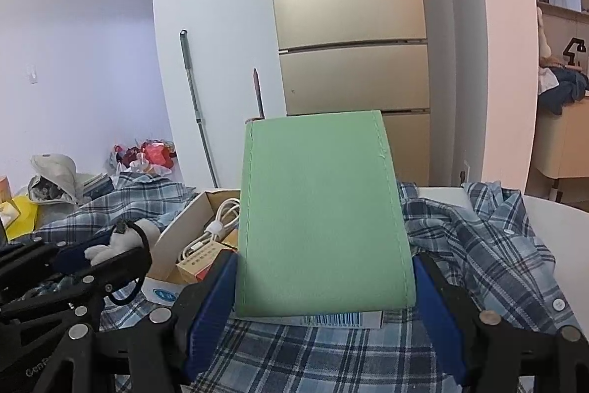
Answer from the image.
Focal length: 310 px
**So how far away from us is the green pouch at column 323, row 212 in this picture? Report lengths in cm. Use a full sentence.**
The green pouch at column 323, row 212 lies at roughly 12.4 centimeters from the camera.

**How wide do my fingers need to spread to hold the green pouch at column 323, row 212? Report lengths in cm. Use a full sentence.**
Side to side, the width of the green pouch at column 323, row 212 is about 6.8 centimeters.

